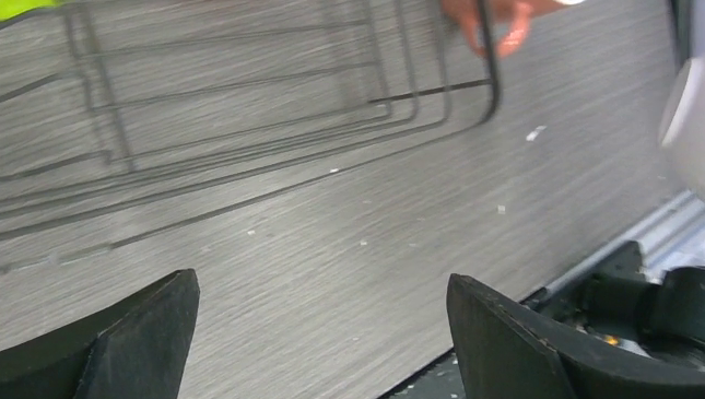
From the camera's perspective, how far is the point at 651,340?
435mm

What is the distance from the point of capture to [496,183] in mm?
460

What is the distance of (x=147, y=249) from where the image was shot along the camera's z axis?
0.298 metres

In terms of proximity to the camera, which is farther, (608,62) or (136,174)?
(608,62)

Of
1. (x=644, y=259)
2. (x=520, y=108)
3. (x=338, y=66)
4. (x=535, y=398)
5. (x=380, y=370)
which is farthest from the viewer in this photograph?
(x=644, y=259)

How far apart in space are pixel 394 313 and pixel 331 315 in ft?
0.198

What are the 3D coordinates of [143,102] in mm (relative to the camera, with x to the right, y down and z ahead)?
(-133, -62, 297)

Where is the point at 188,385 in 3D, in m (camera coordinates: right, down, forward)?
(-0.112, 0.127, 0.311)

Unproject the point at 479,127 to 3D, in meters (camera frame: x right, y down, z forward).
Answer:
(0.117, -0.066, 0.448)

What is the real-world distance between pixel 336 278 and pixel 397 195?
88 mm

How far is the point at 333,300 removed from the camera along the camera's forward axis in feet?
1.212

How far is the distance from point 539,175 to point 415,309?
198mm

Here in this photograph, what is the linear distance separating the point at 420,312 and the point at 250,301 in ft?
0.514

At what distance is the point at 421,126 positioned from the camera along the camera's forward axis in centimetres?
41.3

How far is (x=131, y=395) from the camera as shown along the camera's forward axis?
0.314 ft

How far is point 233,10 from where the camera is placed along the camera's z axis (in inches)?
12.87

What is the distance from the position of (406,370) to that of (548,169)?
0.831 feet

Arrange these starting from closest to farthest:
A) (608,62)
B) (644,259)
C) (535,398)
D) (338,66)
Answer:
(535,398), (338,66), (608,62), (644,259)

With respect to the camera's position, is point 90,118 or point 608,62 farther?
point 608,62

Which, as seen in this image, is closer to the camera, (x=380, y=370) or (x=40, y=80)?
(x=40, y=80)

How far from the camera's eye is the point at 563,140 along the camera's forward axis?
51.1cm

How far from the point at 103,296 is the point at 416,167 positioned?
261 millimetres

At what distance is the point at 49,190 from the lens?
0.270m
